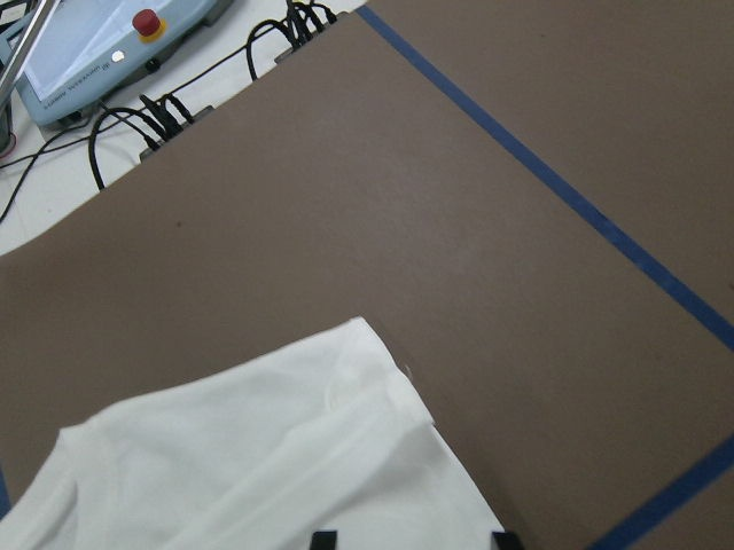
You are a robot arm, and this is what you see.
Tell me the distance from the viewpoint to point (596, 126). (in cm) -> 33.5 cm
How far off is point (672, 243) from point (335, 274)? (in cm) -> 19.6 cm
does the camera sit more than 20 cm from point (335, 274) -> yes
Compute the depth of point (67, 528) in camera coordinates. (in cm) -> 31.6 cm
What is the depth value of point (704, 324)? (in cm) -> 27.2 cm
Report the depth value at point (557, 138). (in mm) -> 339 mm
